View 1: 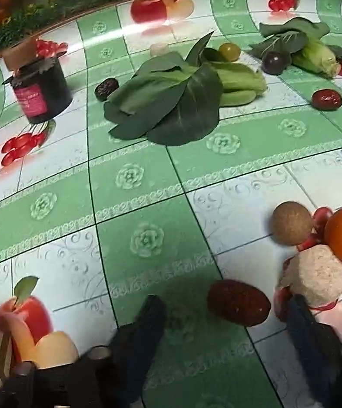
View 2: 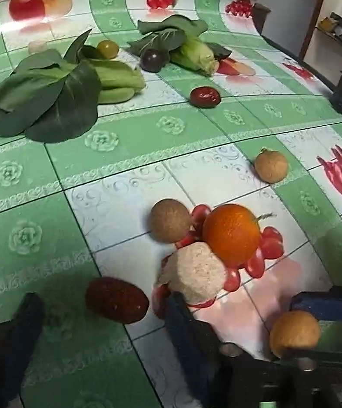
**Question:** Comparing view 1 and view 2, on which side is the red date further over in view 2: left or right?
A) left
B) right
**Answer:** A

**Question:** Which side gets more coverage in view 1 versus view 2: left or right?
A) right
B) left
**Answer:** B

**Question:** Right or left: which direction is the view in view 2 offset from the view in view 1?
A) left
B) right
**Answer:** B

